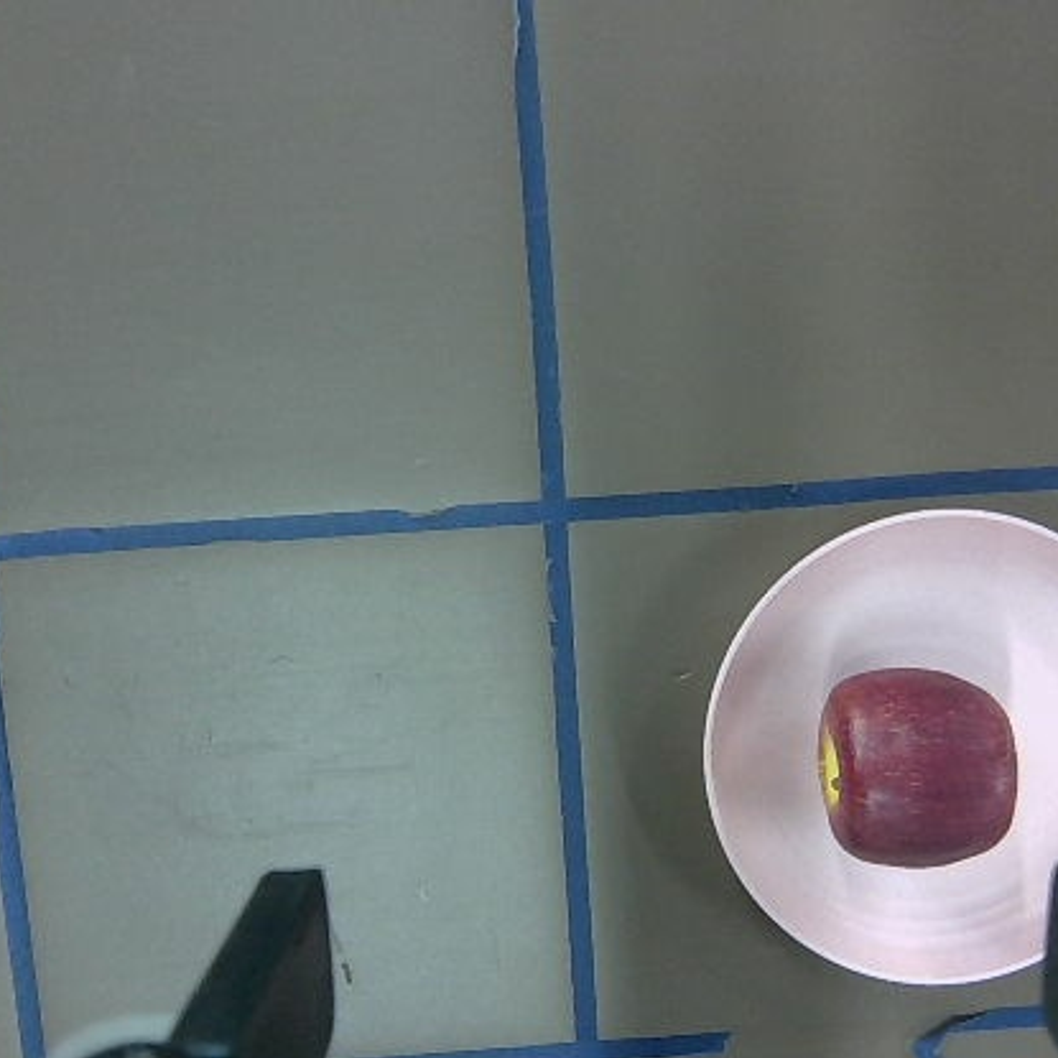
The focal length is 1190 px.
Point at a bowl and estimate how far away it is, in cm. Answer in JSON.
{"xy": [982, 597], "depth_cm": 49.7}
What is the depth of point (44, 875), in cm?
50.1
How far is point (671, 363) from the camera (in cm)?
48.9
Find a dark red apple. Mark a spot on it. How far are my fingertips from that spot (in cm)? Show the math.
Where the fingertips would meet: pixel (685, 897), depth: about 15.9 cm
Dark red apple: pixel (916, 750), depth: about 43.2 cm
Ahead = object depth - fingertip depth = 43.2 - 15.9 = 27.3 cm
Right of the fingertips: about 10.3 cm
Down from the fingertips: about 1.3 cm
Total distance = sqrt(ahead^2 + right^2 + down^2) = sqrt(27.3^2 + 10.3^2 + 1.3^2) = 29.2 cm
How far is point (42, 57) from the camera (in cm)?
46.6
